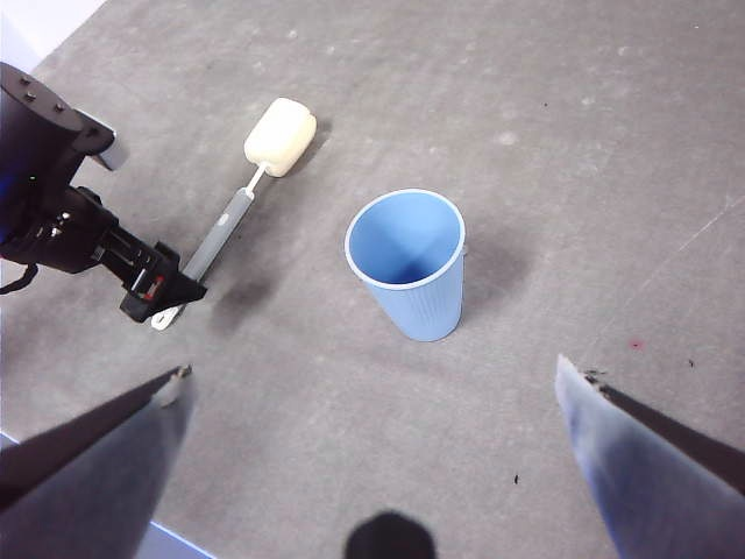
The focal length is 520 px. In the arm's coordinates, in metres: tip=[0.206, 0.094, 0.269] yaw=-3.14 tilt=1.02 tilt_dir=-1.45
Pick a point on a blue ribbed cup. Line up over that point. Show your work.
Blue ribbed cup: at (404, 239)
Where the gripper would land: (453, 555)
Gap right in the image ≈ -0.017 m
Gap up in the image ≈ 0.205 m
Image right, in the arm's axes = (cos(yaw), sin(yaw)) = (cos(-3.14), sin(-3.14)) = (-1.000, -0.002)
Image up, in the arm's axes = (-sin(yaw), cos(yaw)) = (0.002, -1.000)
Move = gap right × image right + gap up × image up = -0.017 × (-1.000, -0.002) + 0.205 × (0.002, -1.000) = (0.017, -0.205) m
Goal = tip + move = (0.206, 0.094) + (0.017, -0.205) = (0.223, -0.111) m
Distance to move = √(0.017² + (-0.205)²) = 0.206 m
Already lined up (within 0.02 m)? 0.206 ≥ 0.02, so no
